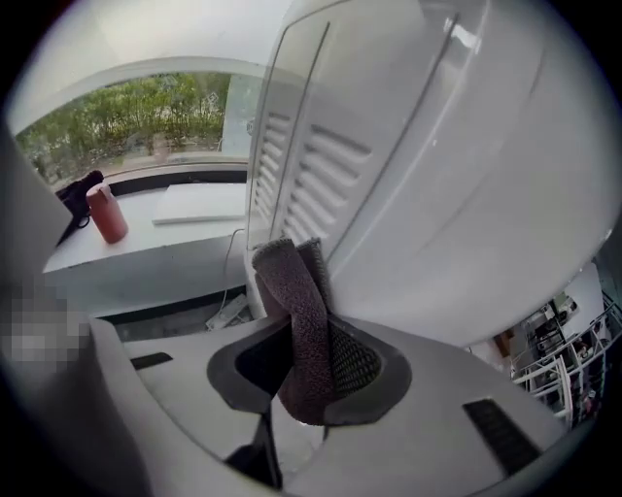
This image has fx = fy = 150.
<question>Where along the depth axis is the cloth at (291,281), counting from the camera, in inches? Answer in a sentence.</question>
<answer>The range from the camera to the cloth at (291,281) is 3.8 in.</answer>
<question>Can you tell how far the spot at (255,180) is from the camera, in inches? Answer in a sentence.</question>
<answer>The camera sees the spot at (255,180) at a depth of 7.0 in.</answer>
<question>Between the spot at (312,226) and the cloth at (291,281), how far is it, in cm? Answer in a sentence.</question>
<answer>A string stretched from the cloth at (291,281) to the spot at (312,226) would measure 4.7 cm.</answer>
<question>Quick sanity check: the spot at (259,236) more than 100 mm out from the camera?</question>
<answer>yes</answer>
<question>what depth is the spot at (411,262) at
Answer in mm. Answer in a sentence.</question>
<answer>Along the camera's viewing axis, the spot at (411,262) is 60 mm out.</answer>
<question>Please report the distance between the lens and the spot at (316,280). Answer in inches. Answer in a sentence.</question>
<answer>The distance between the lens and the spot at (316,280) is 4.1 in.</answer>
